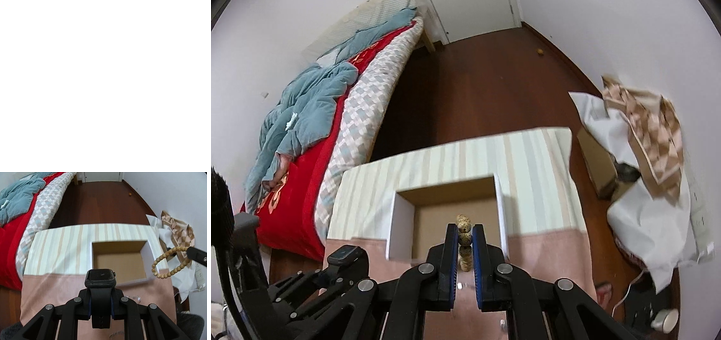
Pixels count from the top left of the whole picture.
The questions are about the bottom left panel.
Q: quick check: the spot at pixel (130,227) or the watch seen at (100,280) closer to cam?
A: The watch seen at (100,280) is nearer the lens.
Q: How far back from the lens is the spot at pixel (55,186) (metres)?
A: Roughly 0.584 m.
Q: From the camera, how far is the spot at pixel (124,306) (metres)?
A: Looks like 0.070 m.
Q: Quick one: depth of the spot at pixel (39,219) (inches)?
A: Roughly 15.4 in from the viewpoint.
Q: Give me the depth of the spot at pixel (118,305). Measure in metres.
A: I'd estimate 0.073 m.
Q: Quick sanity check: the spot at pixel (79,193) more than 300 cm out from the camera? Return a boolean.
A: false
